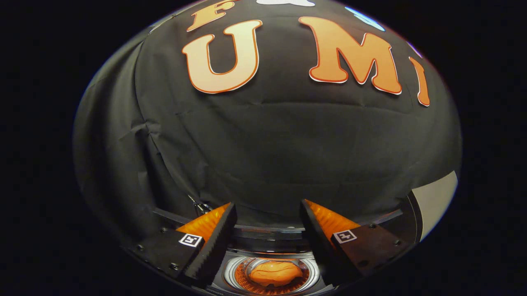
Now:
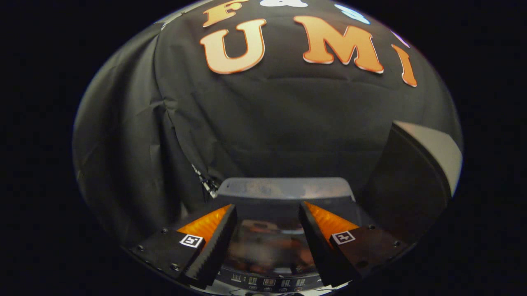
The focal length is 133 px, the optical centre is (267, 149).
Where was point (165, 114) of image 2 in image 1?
[149, 139]
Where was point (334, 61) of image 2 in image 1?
[347, 79]
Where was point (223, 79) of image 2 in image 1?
[209, 100]
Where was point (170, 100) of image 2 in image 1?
[152, 123]
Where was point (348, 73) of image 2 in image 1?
[362, 96]
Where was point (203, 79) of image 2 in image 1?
[187, 98]
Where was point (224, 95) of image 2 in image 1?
[211, 120]
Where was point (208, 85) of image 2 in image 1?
[192, 106]
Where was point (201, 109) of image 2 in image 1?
[187, 132]
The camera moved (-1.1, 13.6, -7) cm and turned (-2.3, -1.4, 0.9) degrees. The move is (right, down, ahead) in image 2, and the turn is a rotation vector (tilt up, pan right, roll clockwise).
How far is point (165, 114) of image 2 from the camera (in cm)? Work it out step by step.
Same point in image 1: (149, 139)
Lens distortion: too large to triangulate
Estimated depth ≈ 54.0 cm
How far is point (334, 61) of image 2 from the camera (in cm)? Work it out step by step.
Same point in image 1: (347, 79)
Lens distortion: too large to triangulate
Estimated depth ≈ 34.7 cm
